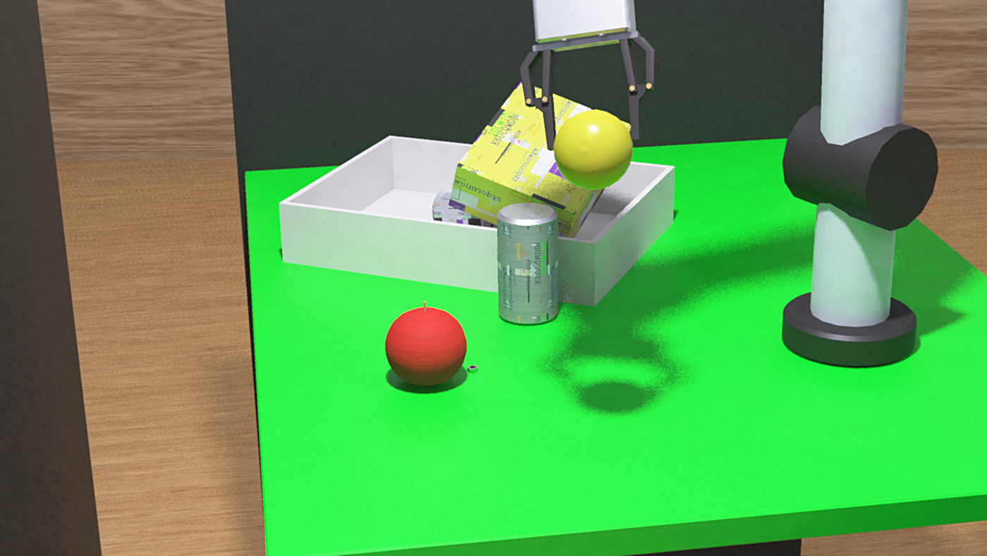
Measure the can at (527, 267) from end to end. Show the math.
Physical size ≈ 13.3 cm
Opposite edges: (527, 202), (527, 324)
Size in the image = 324 - 202 = 122 px
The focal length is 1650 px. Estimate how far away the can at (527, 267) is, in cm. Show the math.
Distance = focal length * physical size / size in the image = 1650 * 13.3 / 122 = 179.9 cm
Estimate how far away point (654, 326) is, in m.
1.801
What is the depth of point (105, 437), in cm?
355.5
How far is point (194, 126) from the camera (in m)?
5.384
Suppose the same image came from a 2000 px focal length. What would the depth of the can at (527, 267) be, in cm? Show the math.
Distance = focal length * physical size / size in the image = 2000 * 13.3 / 122 = 218.0 cm
